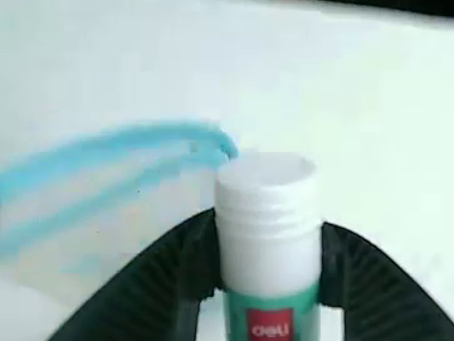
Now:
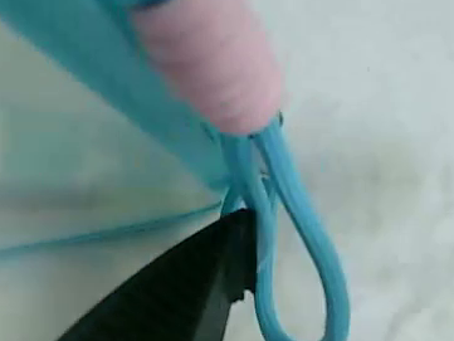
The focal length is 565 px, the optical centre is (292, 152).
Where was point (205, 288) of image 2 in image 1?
on the gripper
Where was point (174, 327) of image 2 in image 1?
on the gripper
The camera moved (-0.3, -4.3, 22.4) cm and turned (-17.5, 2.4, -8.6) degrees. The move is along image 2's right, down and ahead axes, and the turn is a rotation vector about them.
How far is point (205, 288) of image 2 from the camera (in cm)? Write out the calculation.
Match in image 1: it moves with the camera, so can't triangulate
Estimated depth ≈ 10.7 cm
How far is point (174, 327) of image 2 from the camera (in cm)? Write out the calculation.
Match in image 1: it moves with the camera, so can't triangulate
Estimated depth ≈ 9.6 cm
